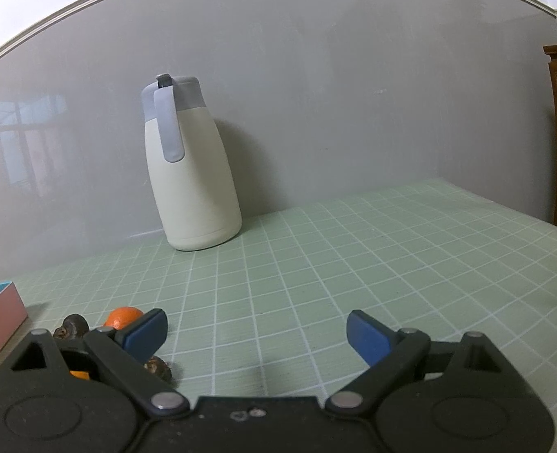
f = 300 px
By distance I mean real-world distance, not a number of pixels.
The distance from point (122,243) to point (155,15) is 18.7 inches.
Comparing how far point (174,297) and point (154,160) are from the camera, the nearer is point (174,297).
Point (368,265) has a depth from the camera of 12.6 inches.
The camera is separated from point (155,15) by 17.8 inches.
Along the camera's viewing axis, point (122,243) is 22.4 inches out.
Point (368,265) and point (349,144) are 12.9 inches apart.
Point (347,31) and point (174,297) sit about 22.4 inches from each other.
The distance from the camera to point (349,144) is 22.6 inches.
